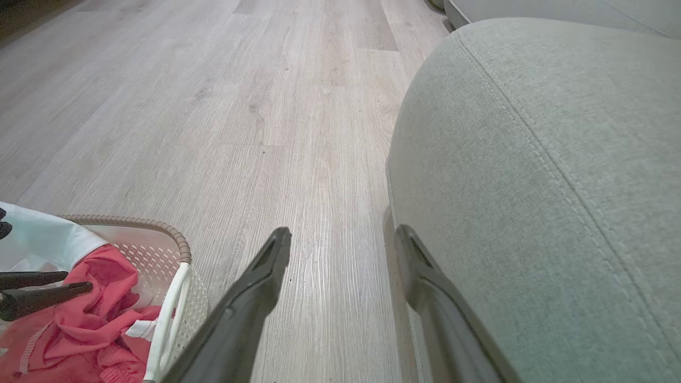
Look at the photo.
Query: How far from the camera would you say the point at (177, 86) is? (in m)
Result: 0.824
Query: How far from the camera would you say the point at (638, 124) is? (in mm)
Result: 156
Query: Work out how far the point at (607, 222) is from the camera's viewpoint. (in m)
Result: 0.132
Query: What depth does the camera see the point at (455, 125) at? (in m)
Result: 0.248
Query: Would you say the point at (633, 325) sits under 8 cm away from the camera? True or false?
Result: False
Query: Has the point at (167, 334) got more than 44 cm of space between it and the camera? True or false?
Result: False
